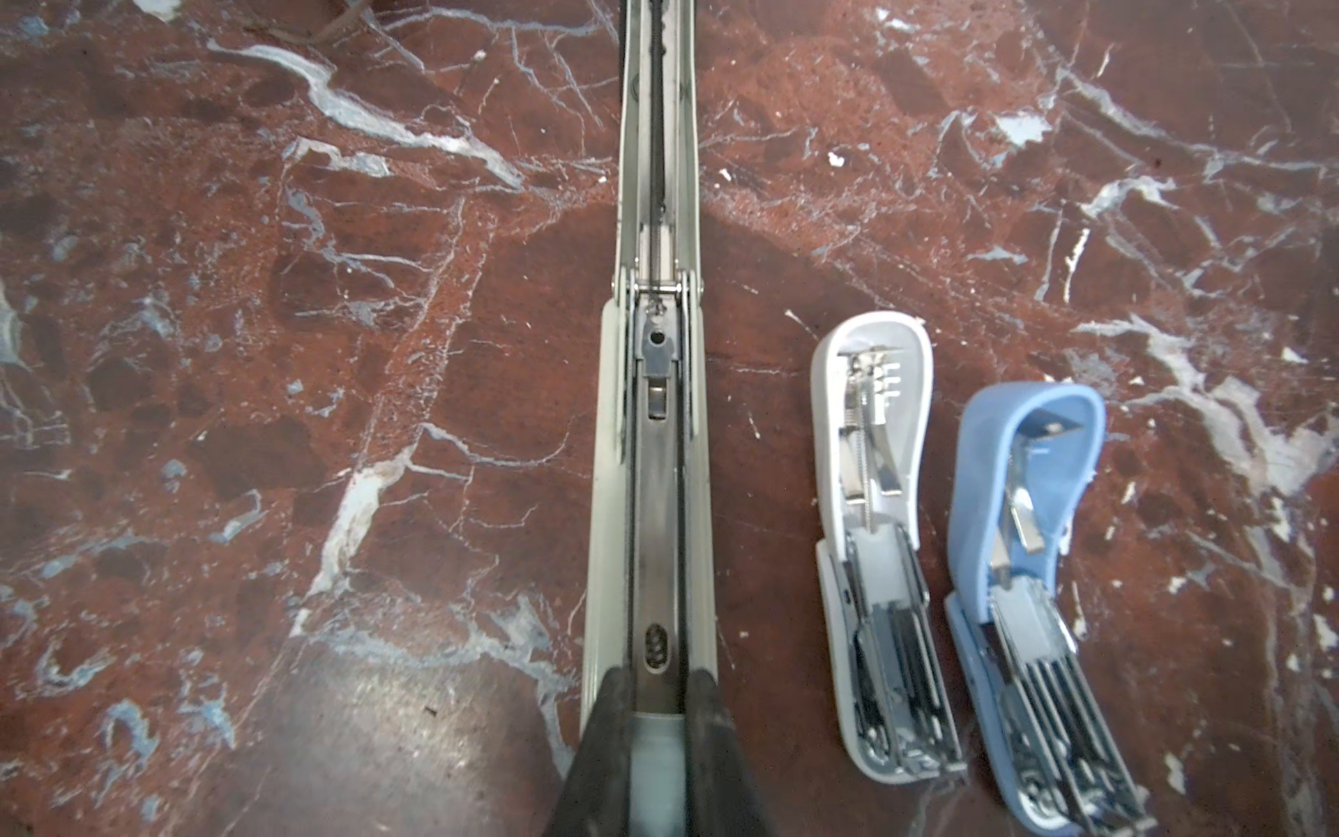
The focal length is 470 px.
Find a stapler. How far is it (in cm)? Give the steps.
Location: (872, 373)
Edge pixels: (862, 315), (900, 783)
Apparent size = √((900 - 862)² + (783 - 315)²) = 470 px
Physical size ≈ 11.3 cm
Distance from the camera = focal length · physical size / apparent size = 470 · 11.3 / 470 = 11.3 cm
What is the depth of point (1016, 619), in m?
0.124
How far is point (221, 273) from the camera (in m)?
0.151
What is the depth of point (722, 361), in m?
0.153
